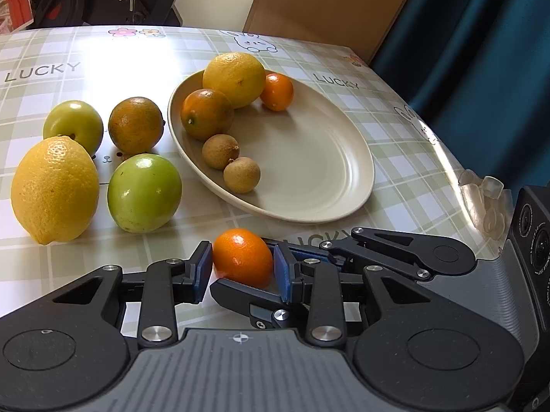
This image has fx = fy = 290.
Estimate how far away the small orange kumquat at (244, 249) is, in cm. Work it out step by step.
Real span ≈ 2.7 cm
Edge pixels: (236, 281), (250, 231)
Span in the image = √((250 - 236)² + (281 - 231)²) = 52 px
Distance from the camera = focal length · real span / span in the image = 290 · 2.7 / 52 = 15.1 cm
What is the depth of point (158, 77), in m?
0.28
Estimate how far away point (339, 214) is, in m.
0.20
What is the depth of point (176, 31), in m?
0.37
